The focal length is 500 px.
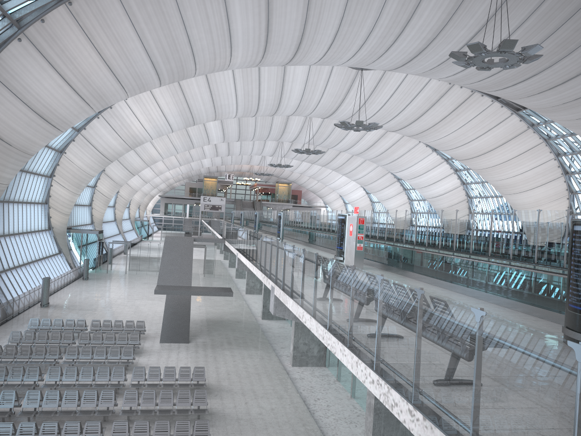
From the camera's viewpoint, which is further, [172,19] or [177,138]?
[177,138]

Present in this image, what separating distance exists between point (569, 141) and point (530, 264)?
38.7 meters

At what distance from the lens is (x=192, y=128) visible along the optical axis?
6005 centimetres

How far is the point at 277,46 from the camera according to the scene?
28.5 metres

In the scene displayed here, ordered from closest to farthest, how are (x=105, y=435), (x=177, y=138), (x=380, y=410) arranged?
1. (x=380, y=410)
2. (x=105, y=435)
3. (x=177, y=138)

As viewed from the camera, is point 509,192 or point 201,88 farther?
point 509,192

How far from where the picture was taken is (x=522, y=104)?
37.6 metres

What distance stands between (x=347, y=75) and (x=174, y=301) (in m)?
24.7

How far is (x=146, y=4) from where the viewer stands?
2291 cm

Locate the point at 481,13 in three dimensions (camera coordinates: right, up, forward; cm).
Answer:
(1017, 1083, 2672)

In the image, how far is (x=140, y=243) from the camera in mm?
52153

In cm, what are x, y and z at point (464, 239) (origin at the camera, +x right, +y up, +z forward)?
(538, -68, 1555)

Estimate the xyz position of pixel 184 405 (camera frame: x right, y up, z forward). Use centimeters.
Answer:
(-336, -591, 1590)

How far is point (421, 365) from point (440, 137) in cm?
4926

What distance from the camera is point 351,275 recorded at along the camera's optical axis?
21.4ft

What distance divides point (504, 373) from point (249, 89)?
4190 cm

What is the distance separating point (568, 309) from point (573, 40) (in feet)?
85.8

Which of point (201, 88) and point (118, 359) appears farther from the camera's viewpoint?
point (201, 88)

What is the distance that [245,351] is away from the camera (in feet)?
79.9

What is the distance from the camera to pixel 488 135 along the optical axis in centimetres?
4805

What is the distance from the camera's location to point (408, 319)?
15.6 ft

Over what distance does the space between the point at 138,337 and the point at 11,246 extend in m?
16.2

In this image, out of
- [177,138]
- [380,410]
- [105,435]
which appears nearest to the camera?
[380,410]
